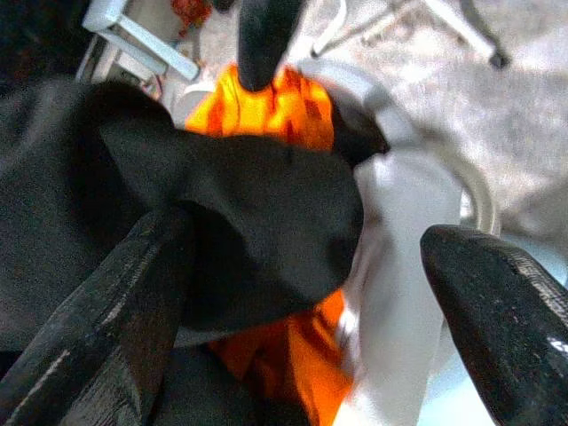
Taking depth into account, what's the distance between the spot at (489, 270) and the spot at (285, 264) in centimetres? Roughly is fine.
~6 centimeters
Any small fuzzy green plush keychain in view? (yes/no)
no
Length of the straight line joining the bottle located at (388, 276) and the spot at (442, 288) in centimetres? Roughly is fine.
not visible
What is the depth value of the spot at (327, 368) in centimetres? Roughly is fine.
~16 centimeters
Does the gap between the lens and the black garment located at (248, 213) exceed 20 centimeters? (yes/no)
no
